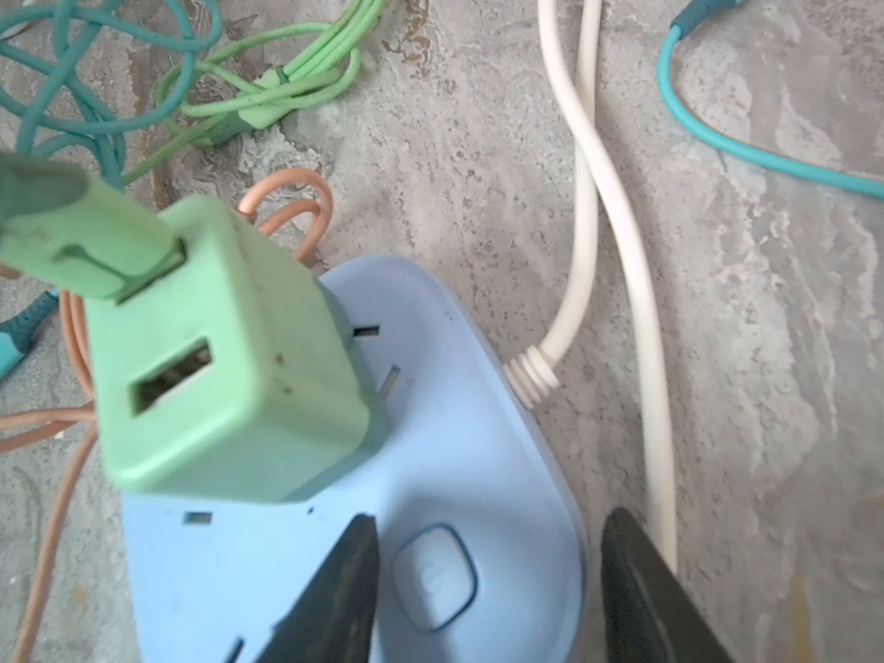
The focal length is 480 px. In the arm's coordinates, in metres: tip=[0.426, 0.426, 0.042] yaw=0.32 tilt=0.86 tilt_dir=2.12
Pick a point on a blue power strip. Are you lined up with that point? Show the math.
Blue power strip: pixel (462, 488)
Where the gripper would land if lowered straight down: (473, 538)
Error right in the image ≈ -0.002 m
Error up in the image ≈ 0.009 m
Image right, in the arm's axes = (cos(yaw), sin(yaw)) = (cos(0.32), sin(0.32)) = (0.949, 0.315)
Image up, in the arm's axes = (-sin(yaw), cos(yaw)) = (-0.315, 0.949)
Move = error right × image right + error up × image up = -0.002 × (0.949, 0.315) + 0.009 × (-0.315, 0.949) = (-0.005, 0.008) m
New position = tip + move = (0.426, 0.426) + (-0.005, 0.008) = (0.421, 0.434) m
Length of the move = √((-0.005)² + 0.008²) = 0.009 m
Lined up (within 0.02 m)? 0.009 < 0.02, so yes
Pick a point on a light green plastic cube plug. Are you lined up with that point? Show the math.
Light green plastic cube plug: pixel (239, 408)
Where the gripper would land if lowered straight down: (473, 538)
Error right in the image ≈ -0.019 m
Error up in the image ≈ 0.020 m
Image right, in the arm's axes = (cos(yaw), sin(yaw)) = (cos(0.32), sin(0.32)) = (0.949, 0.315)
Image up, in the arm's axes = (-sin(yaw), cos(yaw)) = (-0.315, 0.949)
Move = error right × image right + error up × image up = -0.019 × (0.949, 0.315) + 0.020 × (-0.315, 0.949) = (-0.024, 0.013) m
New position = tip + move = (0.426, 0.426) + (-0.024, 0.013) = (0.402, 0.439) m
Length of the move = √((-0.024)² + 0.013²) = 0.027 m
Lined up (within 0.02 m)? 0.027 ≥ 0.02, so no
